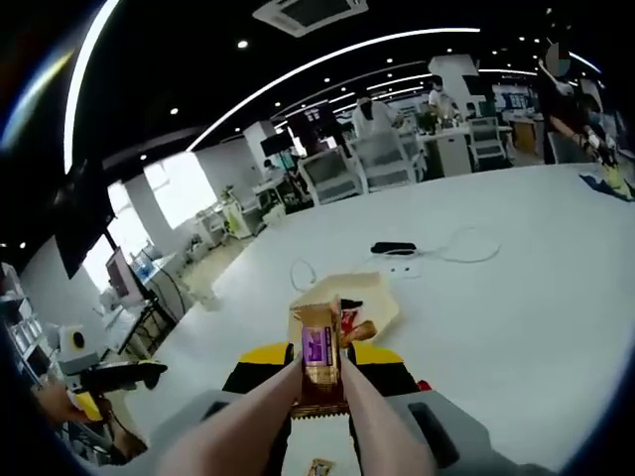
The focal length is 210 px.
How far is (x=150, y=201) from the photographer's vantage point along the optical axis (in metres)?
3.516

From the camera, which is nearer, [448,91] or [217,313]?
[217,313]

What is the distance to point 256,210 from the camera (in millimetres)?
3644

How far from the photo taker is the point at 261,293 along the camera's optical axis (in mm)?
564

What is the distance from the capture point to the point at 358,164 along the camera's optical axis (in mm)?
1703

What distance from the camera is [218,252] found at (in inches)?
153.62

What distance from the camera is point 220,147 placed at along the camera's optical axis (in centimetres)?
517.2

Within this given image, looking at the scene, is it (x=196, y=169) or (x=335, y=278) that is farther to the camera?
(x=196, y=169)

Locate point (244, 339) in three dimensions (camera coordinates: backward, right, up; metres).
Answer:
(-0.419, -0.171, -0.212)

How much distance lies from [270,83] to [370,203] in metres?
3.645

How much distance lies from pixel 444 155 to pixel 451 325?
8.246 ft

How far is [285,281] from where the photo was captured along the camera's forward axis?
1.876 feet

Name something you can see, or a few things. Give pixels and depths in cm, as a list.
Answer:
- wrapped snack bar [318,369]: 9.3 cm

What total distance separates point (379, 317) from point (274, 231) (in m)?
0.770

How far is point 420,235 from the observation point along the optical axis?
503 mm

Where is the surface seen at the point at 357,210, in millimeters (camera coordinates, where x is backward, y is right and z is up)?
(-820, 148, 140)

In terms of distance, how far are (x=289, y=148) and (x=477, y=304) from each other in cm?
392.9

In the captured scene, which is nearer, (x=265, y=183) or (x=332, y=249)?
(x=332, y=249)
